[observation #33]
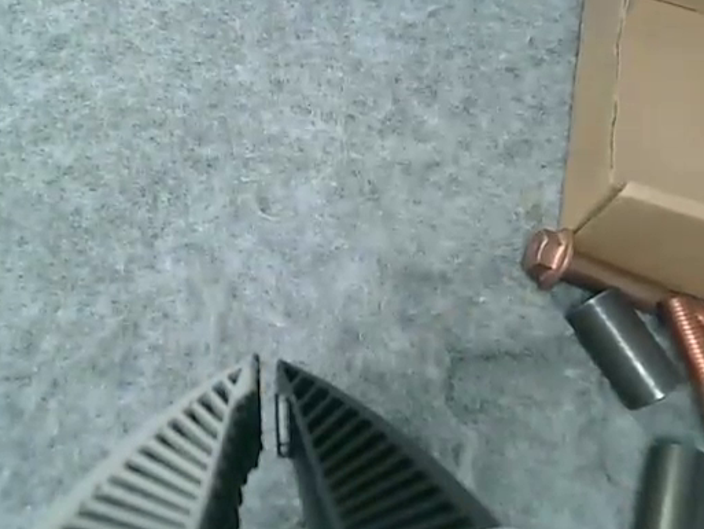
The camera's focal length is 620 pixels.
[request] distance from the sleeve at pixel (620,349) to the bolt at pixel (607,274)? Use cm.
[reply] About 2.7cm
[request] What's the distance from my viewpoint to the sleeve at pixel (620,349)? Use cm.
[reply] About 18.6cm
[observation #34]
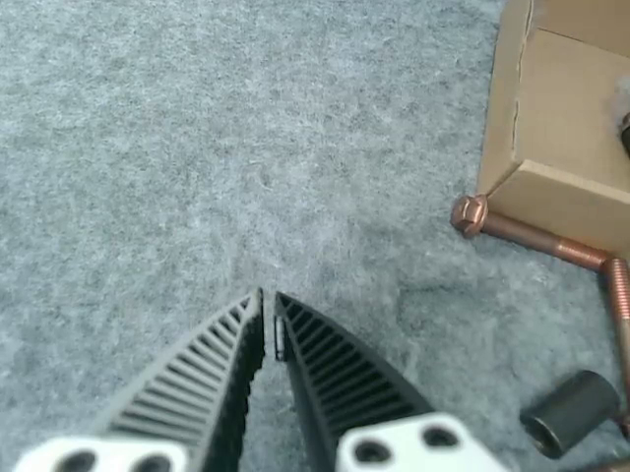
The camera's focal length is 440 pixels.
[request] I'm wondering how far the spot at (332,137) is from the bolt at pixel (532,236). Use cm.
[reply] About 10.3cm
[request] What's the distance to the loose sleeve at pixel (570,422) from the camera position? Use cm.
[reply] About 15.9cm
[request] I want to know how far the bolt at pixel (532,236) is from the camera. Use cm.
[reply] About 20.1cm
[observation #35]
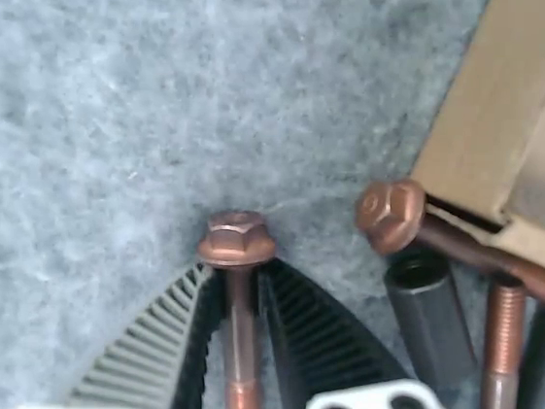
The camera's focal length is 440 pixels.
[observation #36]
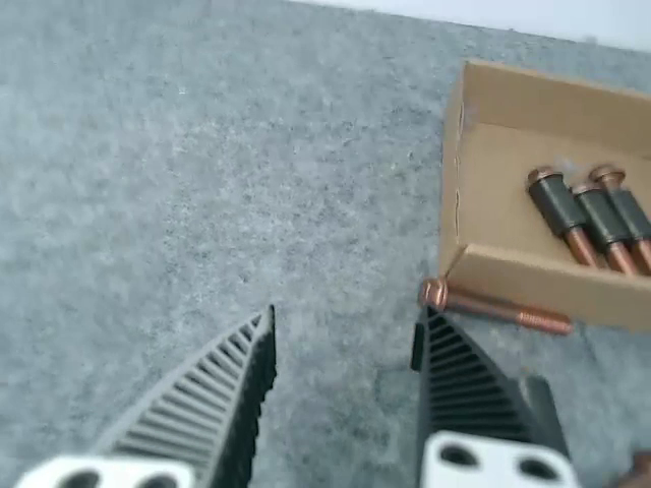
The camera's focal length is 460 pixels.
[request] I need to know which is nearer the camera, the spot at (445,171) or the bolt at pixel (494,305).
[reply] The bolt at pixel (494,305)
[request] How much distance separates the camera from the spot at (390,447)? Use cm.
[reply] About 18.2cm
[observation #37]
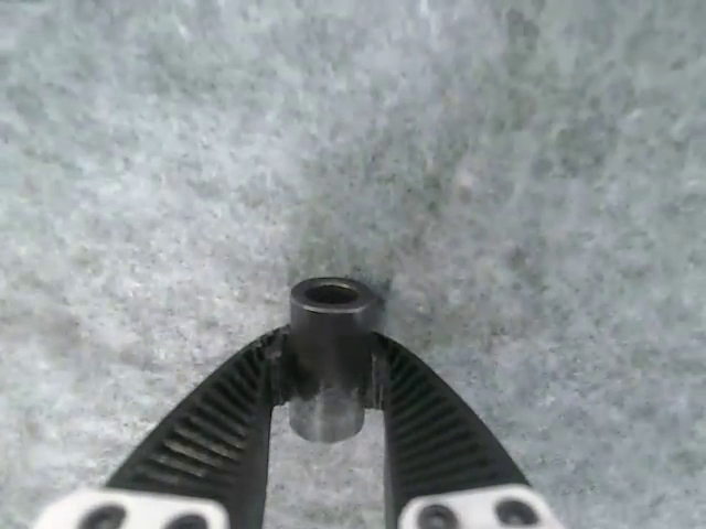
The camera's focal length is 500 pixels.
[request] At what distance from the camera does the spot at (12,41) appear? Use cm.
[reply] About 10.2cm
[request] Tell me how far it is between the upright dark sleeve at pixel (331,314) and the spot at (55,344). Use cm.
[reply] About 7.7cm
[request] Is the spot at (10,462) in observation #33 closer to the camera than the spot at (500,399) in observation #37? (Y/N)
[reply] N
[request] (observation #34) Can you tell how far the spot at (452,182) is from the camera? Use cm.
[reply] About 21.5cm
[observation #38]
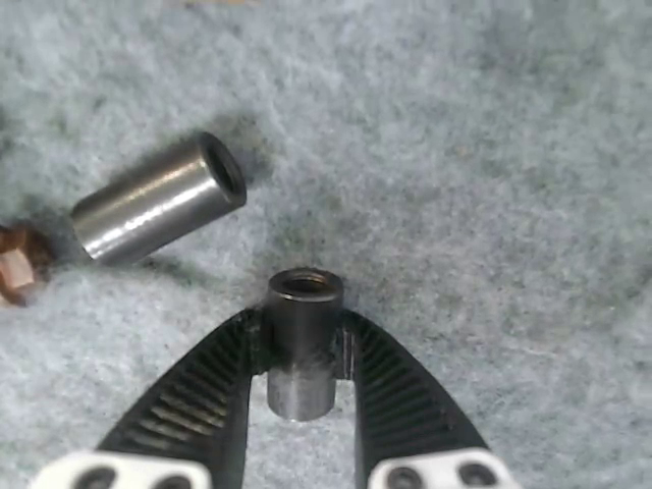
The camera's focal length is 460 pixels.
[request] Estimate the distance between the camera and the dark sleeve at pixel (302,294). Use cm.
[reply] About 10.4cm
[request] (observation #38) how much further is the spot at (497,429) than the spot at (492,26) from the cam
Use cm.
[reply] About 3.2cm
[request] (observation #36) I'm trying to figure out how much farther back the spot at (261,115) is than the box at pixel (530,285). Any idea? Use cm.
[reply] About 9.1cm
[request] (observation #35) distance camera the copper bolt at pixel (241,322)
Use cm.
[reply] About 11.5cm
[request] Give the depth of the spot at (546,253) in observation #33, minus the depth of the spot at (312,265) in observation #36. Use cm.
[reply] -3.7cm
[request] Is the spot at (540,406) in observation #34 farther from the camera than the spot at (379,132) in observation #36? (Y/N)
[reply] N
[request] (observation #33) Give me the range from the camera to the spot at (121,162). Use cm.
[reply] About 19.6cm
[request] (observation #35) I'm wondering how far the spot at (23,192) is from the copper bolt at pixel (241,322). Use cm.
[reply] About 6.3cm
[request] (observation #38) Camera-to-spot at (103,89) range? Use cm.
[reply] About 10.3cm
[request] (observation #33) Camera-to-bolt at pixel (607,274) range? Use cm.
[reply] About 20.1cm
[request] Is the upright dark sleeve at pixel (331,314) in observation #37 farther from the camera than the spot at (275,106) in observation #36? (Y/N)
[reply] N
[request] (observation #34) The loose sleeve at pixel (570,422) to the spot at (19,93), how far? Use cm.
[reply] About 26.3cm
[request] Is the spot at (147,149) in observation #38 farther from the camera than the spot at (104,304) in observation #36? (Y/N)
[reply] N
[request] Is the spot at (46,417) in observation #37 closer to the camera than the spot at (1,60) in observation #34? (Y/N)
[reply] Y
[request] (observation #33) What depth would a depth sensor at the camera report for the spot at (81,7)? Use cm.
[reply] About 22.5cm
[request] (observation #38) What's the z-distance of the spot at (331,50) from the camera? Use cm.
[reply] About 9.9cm
